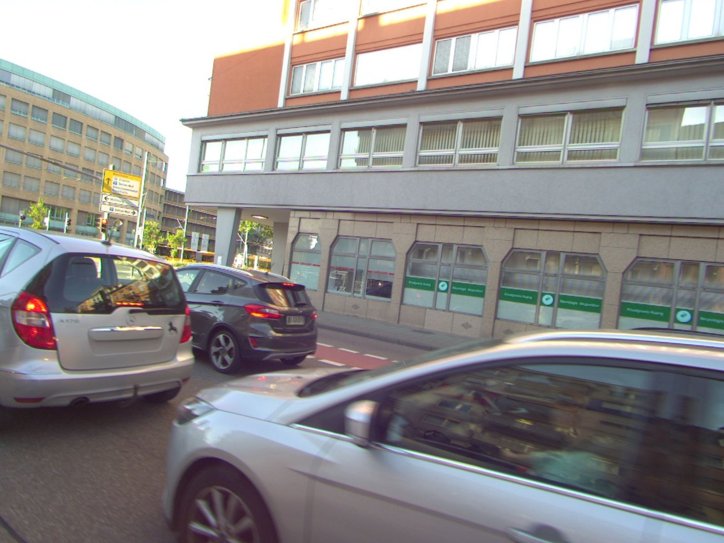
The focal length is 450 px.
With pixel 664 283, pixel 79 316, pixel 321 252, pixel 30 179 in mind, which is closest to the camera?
pixel 79 316

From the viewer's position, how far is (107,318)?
3.54m

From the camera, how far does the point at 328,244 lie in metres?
18.3

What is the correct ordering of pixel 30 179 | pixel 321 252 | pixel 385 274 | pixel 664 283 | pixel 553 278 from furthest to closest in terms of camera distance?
pixel 30 179, pixel 321 252, pixel 385 274, pixel 553 278, pixel 664 283

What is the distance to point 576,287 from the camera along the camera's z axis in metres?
14.3

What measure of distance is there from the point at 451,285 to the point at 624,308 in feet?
16.8

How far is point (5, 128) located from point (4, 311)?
8191 centimetres

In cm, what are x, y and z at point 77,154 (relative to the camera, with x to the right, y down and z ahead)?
(-4793, -1891, 7377)

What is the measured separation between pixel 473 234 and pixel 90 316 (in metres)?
13.5

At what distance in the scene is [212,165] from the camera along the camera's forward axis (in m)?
22.0

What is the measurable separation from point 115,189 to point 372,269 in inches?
717

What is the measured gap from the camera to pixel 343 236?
18037 mm

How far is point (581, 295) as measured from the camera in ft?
46.5

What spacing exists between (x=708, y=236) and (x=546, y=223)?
401 cm

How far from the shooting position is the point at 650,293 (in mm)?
13332

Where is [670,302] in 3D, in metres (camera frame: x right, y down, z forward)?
(8.76, 0.85, 13.06)

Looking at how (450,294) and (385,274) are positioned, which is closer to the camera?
(450,294)

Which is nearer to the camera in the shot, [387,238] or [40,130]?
[387,238]

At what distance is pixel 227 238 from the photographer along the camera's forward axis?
2112 centimetres

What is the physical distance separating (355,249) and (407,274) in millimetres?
2386

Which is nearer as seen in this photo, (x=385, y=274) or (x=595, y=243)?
(x=595, y=243)

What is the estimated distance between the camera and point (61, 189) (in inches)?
2823

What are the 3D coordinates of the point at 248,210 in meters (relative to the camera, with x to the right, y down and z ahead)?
(-5.42, -2.80, 21.18)
